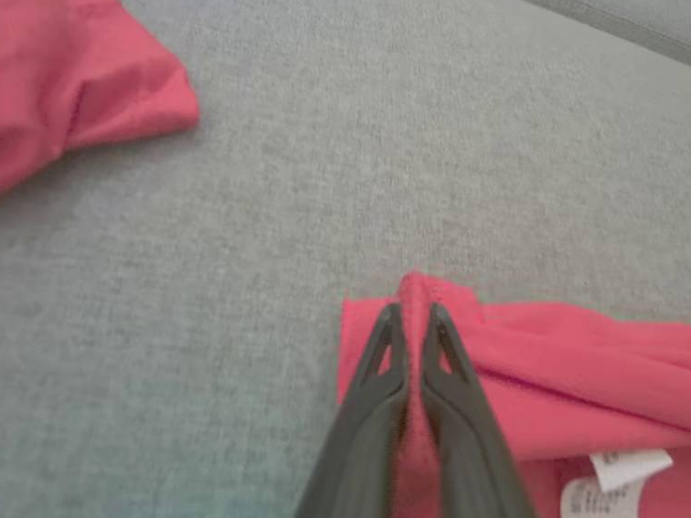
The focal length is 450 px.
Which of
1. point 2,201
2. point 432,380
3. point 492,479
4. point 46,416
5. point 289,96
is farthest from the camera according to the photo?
point 289,96

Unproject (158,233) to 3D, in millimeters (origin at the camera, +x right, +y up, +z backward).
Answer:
(-51, 7, -134)

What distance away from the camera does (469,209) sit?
0.16 meters

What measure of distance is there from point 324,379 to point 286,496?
29mm

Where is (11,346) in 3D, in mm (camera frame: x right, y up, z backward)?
(-77, -21, -113)

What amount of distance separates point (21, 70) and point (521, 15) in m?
0.27

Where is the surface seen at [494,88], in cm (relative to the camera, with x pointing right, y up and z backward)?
(7.0, 8.1, -20.8)

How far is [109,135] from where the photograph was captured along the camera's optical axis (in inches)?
5.45

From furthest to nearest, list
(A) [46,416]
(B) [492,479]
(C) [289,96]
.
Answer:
(C) [289,96] → (A) [46,416] → (B) [492,479]

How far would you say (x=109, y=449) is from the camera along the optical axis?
0.10 metres

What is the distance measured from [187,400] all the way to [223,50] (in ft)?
0.44

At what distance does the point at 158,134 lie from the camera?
0.15m

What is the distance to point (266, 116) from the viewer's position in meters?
0.17

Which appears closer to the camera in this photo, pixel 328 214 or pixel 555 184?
pixel 328 214

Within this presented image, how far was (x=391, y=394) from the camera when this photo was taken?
7.6 cm

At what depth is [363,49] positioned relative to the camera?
0.665ft

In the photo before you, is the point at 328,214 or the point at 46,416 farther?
the point at 328,214

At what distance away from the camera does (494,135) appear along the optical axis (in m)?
0.19

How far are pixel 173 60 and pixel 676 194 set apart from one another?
0.22 metres

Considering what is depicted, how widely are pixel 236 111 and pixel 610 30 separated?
0.46m

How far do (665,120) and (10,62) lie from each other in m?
0.29

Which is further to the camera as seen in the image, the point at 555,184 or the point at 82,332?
the point at 555,184

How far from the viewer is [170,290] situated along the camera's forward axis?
0.13 m
